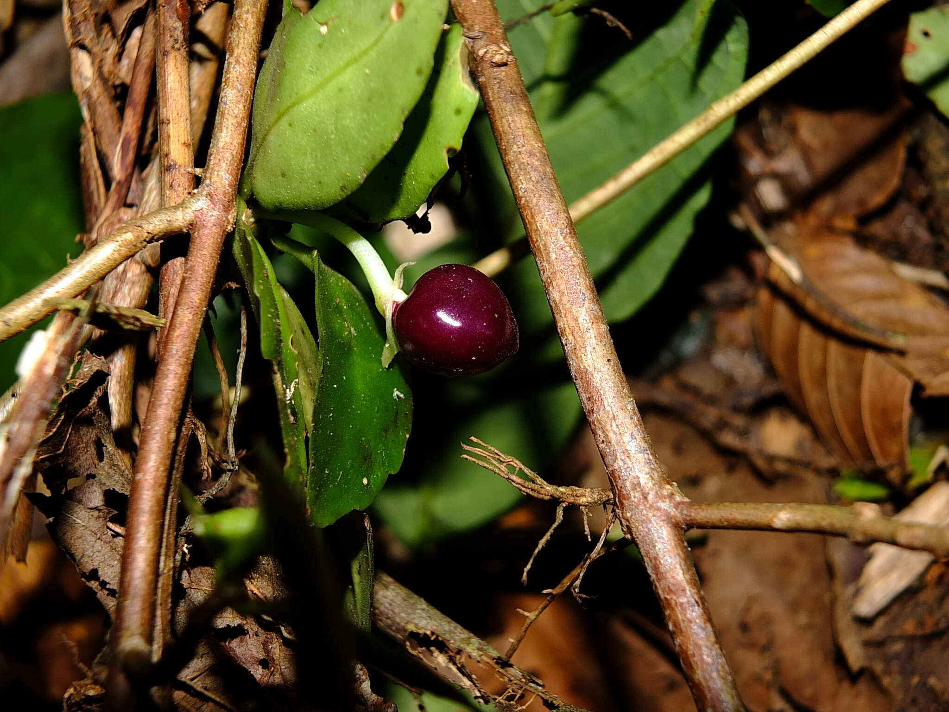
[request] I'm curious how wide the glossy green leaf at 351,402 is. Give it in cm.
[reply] 1.0 cm
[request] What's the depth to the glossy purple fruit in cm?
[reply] 9.1 cm
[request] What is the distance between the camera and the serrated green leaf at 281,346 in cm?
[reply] 9.4 cm
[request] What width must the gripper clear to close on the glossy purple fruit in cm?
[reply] 1.1 cm
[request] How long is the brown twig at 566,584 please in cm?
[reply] 1.7 cm
